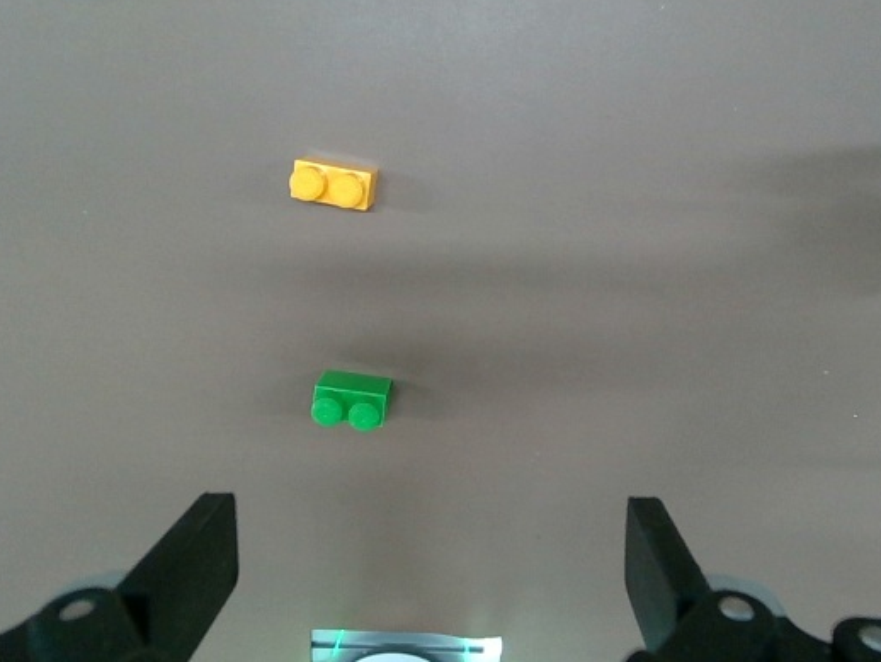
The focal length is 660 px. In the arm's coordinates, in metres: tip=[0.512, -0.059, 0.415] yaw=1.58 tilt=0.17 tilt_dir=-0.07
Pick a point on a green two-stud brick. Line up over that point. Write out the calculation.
Green two-stud brick: pixel (351, 399)
Going straight down, the gripper lands at: (470, 209)
Error right in the picture ≈ -0.106 m
Error up in the picture ≈ -0.157 m
Picture right, in the arm's axes = (cos(yaw), sin(yaw)) = (cos(1.58), sin(1.58)) = (-0.009, 1.000)
Picture up, in the arm's axes = (-sin(yaw), cos(yaw)) = (-1.000, -0.009)
Move = error right * picture right + error up * picture up = -0.106 * (-0.009, 1.000) + (-0.157) * (-1.000, -0.009) = (0.158, -0.105) m
Target = tip + move = (0.512, -0.059) + (0.158, -0.105) = (0.670, -0.164) m
Distance to move = sqrt(0.158^2 + (-0.105)^2) = 0.190 m
Lined up to begin with (within 0.02 m)? 0.190 >= 0.02, so no
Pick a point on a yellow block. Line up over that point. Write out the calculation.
Yellow block: pixel (334, 182)
Going straight down, the gripper lands at: (470, 209)
Error right in the picture ≈ -0.108 m
Error up in the picture ≈ 0.030 m
Picture right, in the arm's axes = (cos(yaw), sin(yaw)) = (cos(1.58), sin(1.58)) = (-0.009, 1.000)
Picture up, in the arm's axes = (-sin(yaw), cos(yaw)) = (-1.000, -0.009)
Move = error right * picture right + error up * picture up = -0.108 * (-0.009, 1.000) + 0.030 * (-1.000, -0.009) = (-0.029, -0.108) m
Target = tip + move = (0.512, -0.059) + (-0.029, -0.108) = (0.483, -0.167) m
Distance to move = sqrt((-0.029)^2 + (-0.108)^2) = 0.112 m
Lined up to begin with (within 0.02 m)? 0.112 >= 0.02, so no
